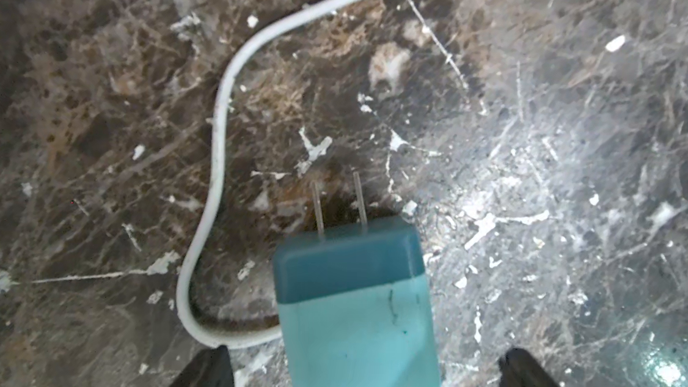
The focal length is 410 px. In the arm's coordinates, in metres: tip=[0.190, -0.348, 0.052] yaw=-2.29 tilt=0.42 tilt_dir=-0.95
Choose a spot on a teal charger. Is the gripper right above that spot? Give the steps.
Teal charger: pixel (354, 314)
Spot straight below the gripper: (357, 343)
Error right in the image ≈ -0.001 m
Error up in the image ≈ 0.007 m
Image right, in the arm's axes = (cos(yaw), sin(yaw)) = (cos(-2.29), sin(-2.29)) = (-0.659, -0.752)
Image up, in the arm's axes = (-sin(yaw), cos(yaw)) = (0.752, -0.659)
Move = error right · image right + error up · image up = -0.001 · (-0.659, -0.752) + 0.007 · (0.752, -0.659) = (0.006, -0.004) m
New position = tip + move = (0.190, -0.348) + (0.006, -0.004) = (0.196, -0.352) m
Length of the move = √(0.006² + (-0.004)²) = 0.007 m
Lined up (within 0.02 m)? 0.007 < 0.02, so yes
